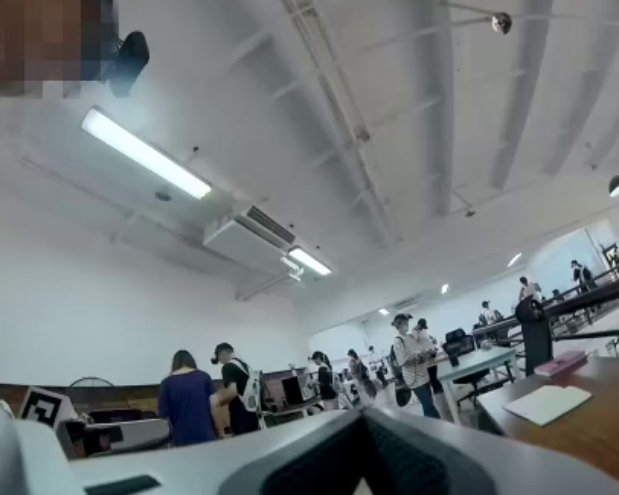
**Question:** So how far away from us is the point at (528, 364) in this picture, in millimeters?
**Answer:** Roughly 963 mm from the viewpoint.

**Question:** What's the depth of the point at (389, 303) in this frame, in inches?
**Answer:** It's 174.3 in away.

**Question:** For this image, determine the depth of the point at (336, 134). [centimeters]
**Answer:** Depth: 247.3 cm.

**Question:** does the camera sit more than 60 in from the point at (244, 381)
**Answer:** yes

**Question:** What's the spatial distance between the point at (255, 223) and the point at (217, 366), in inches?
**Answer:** approx 80.1 in

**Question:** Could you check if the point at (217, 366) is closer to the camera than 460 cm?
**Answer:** yes

